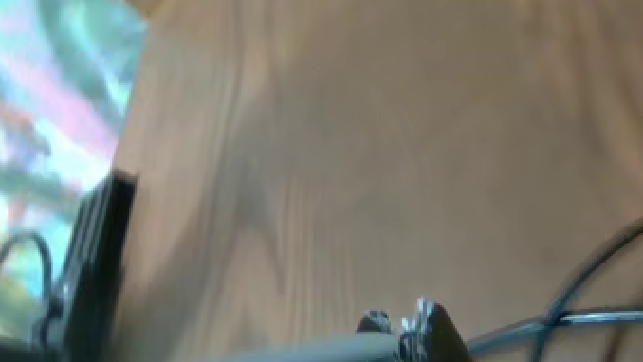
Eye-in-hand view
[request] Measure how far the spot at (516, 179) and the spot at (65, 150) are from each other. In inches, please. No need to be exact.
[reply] 38
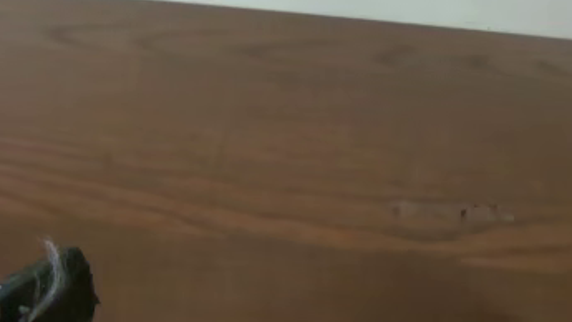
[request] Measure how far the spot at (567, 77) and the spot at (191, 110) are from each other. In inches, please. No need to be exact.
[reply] 14
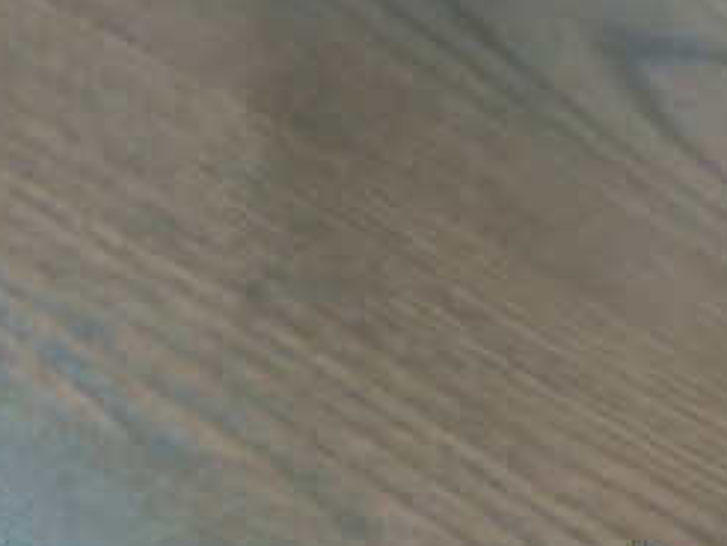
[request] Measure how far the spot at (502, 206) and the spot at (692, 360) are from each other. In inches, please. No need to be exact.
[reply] 4
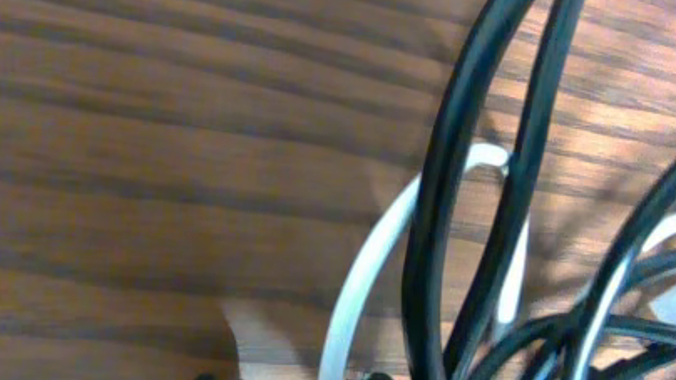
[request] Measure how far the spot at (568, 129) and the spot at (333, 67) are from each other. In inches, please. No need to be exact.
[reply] 2
